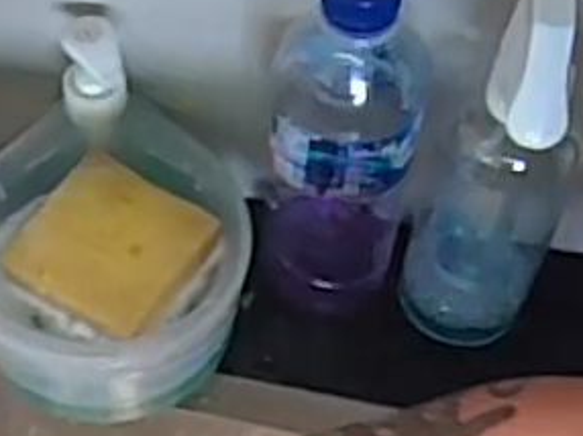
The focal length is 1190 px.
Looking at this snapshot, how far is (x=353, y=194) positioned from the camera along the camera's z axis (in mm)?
530

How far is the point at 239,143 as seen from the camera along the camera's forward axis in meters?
0.622

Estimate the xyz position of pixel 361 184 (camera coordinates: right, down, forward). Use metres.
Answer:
(0.030, -0.015, 0.524)

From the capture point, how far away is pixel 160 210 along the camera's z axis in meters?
0.571

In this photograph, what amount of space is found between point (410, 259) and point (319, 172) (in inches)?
4.63

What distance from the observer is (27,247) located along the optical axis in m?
0.564

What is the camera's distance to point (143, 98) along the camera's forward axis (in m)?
0.592

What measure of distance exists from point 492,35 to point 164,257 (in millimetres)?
182

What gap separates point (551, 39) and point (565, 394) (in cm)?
12.7

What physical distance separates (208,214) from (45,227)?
0.256 feet

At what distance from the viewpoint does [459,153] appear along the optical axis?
52.4 centimetres

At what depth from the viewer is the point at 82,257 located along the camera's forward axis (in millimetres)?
559

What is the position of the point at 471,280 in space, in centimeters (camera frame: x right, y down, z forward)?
(9.2, 3.1, 62.7)

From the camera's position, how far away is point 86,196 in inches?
22.26

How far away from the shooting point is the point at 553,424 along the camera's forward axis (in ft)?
1.316

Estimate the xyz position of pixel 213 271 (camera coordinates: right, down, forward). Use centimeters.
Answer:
(-3.9, 2.6, 58.9)
